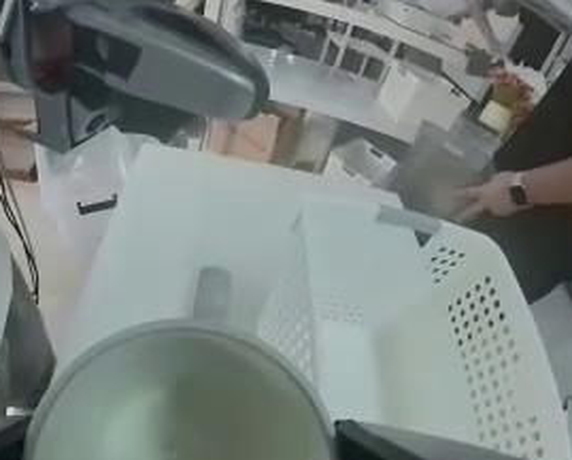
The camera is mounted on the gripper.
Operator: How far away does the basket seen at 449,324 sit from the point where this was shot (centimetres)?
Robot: 41.3 cm.
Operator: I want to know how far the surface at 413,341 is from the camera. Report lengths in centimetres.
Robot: 45.9 cm.
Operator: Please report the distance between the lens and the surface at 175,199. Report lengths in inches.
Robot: 22.5 in.
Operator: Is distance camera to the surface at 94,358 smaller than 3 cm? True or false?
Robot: False.
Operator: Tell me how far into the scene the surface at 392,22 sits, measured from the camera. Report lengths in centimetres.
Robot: 122.3 cm.
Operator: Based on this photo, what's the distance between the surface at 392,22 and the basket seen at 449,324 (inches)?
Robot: 49.6 in.
